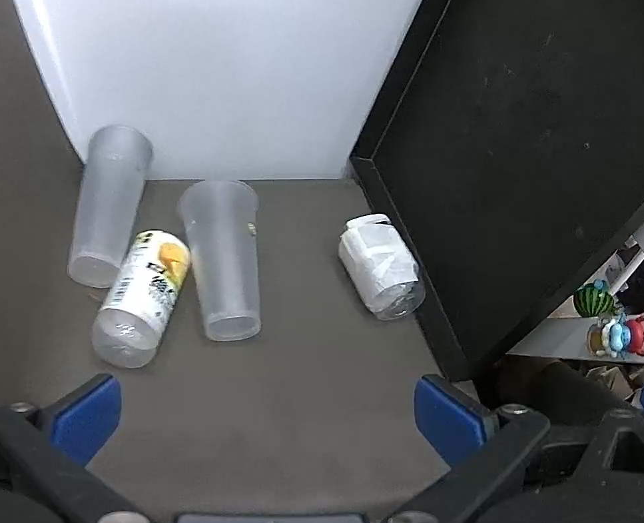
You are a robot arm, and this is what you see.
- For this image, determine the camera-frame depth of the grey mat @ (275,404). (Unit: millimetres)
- 437 millimeters.
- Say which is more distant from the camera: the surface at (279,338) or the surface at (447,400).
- The surface at (279,338).
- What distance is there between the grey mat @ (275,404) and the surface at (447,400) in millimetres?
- 335 millimeters.
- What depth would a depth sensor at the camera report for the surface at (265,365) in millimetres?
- 460 millimeters.
